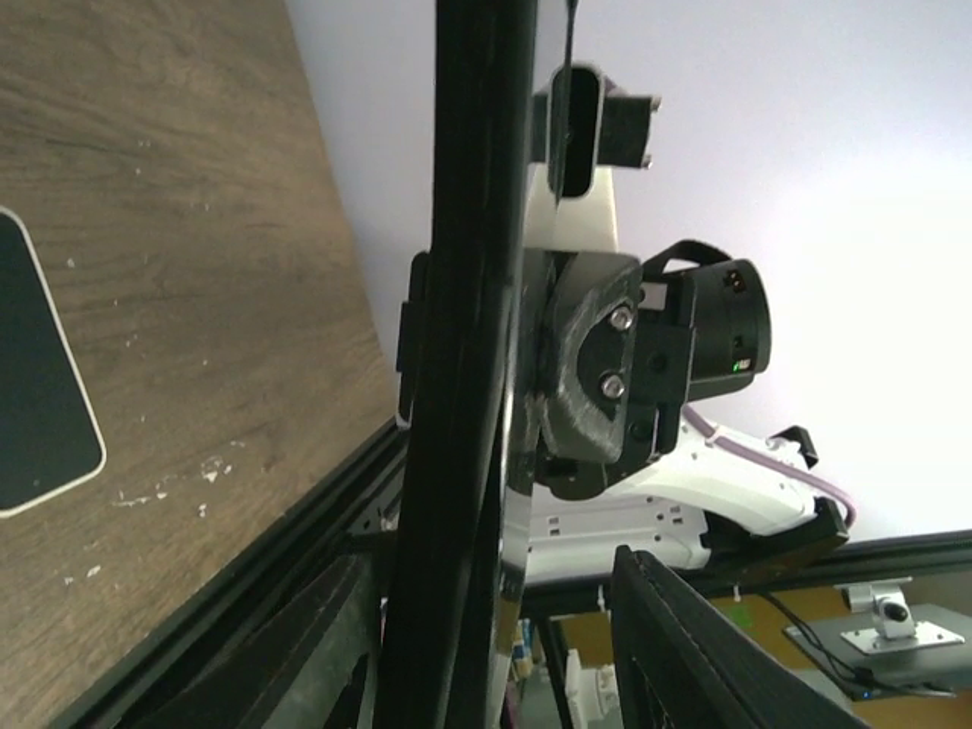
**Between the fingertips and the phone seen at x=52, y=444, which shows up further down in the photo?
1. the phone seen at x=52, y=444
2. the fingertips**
2. the fingertips

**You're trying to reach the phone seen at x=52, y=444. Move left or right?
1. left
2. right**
1. left

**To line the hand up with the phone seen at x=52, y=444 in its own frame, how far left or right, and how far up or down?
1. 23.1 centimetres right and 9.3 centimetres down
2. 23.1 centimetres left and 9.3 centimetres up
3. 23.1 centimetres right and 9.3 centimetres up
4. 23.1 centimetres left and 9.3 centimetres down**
4. 23.1 centimetres left and 9.3 centimetres down

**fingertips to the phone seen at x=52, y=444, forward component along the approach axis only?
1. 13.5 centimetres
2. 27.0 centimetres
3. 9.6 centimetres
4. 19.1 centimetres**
4. 19.1 centimetres

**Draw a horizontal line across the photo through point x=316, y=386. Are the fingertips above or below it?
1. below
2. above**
1. below

